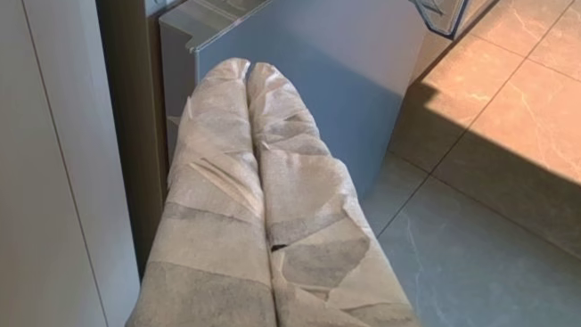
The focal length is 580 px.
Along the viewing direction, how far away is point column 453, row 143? 1603 mm
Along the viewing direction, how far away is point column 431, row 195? 1473 mm
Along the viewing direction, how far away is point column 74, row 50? 486 mm
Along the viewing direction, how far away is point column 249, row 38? 557 mm
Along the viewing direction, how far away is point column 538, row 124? 1683 mm
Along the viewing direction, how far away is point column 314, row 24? 665 mm
